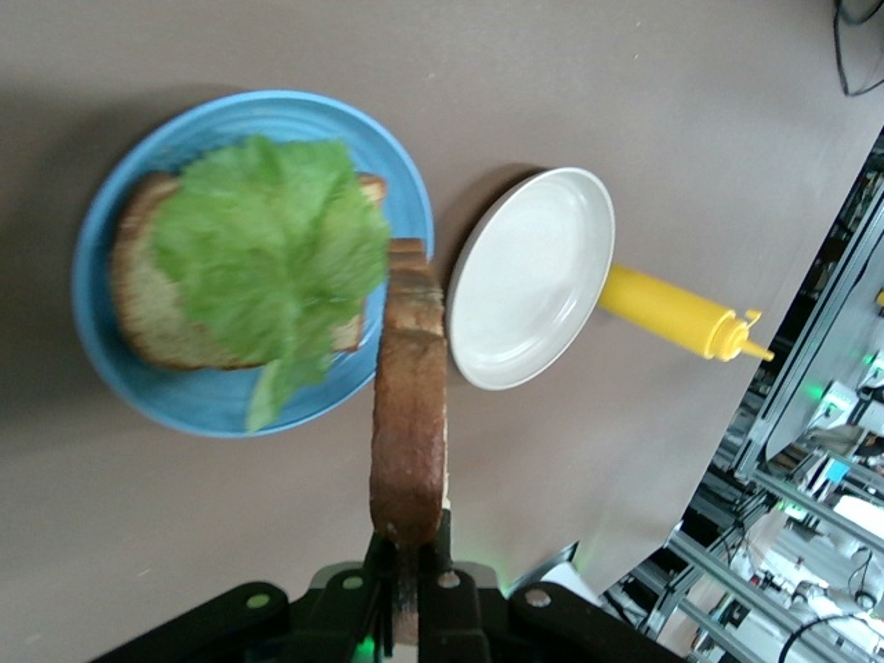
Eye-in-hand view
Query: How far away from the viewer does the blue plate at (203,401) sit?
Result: roughly 31.4 centimeters
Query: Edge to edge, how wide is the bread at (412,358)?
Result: roughly 1.7 centimeters
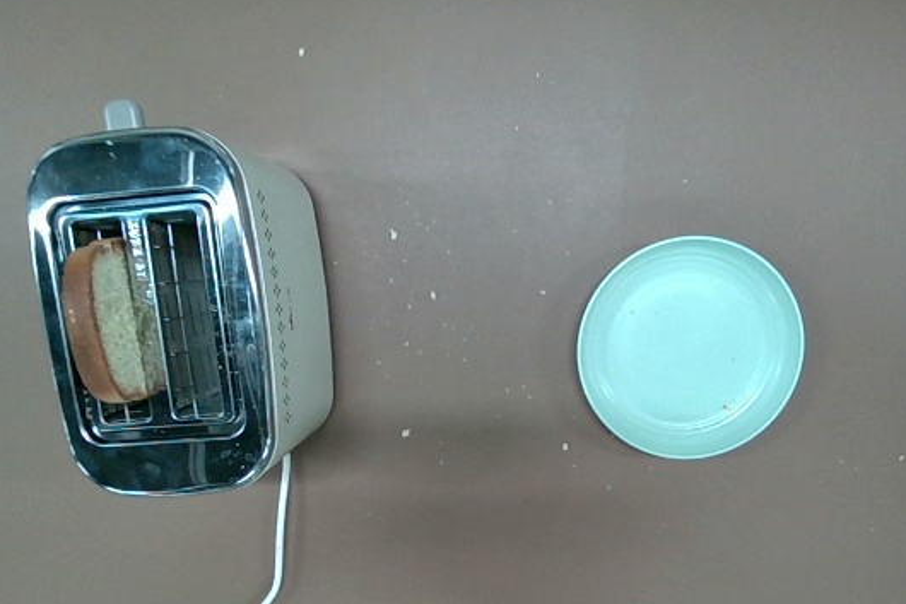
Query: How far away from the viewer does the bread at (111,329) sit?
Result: roughly 41.4 centimeters
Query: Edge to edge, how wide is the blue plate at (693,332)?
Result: roughly 19.7 centimeters
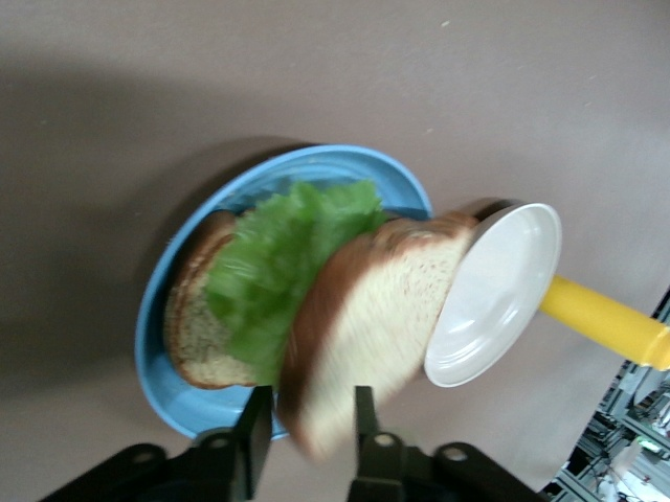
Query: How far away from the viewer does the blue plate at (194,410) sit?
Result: roughly 24.3 centimeters
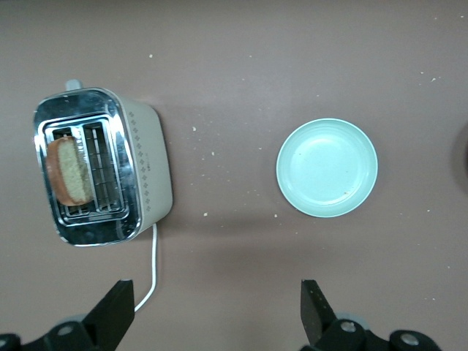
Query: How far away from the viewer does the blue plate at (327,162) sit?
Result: roughly 57.9 centimeters
